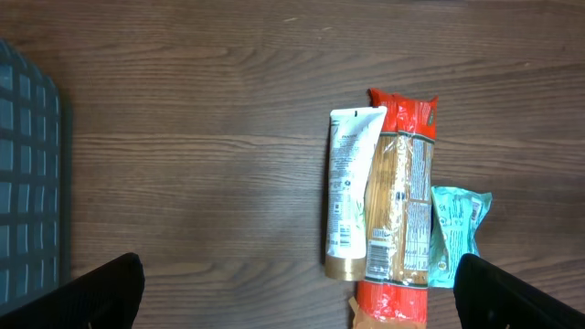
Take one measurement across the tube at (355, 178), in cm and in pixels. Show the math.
Real size ≈ 20.9 cm
Opposite edges: (352, 280), (358, 107)
Size in the image = √((358 − 352)² + (280 − 107)²) = 173 px
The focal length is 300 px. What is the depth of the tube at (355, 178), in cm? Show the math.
Depth = focal length × real size ÷ size in the image = 300 × 20.9 ÷ 173 = 36.2 cm
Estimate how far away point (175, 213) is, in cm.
37.2
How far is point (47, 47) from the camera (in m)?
0.381
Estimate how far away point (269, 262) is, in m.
0.376
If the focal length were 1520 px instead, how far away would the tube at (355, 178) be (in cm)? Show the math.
Depth = focal length × real size ÷ size in the image = 1520 × 20.9 ÷ 173 = 183.6 cm
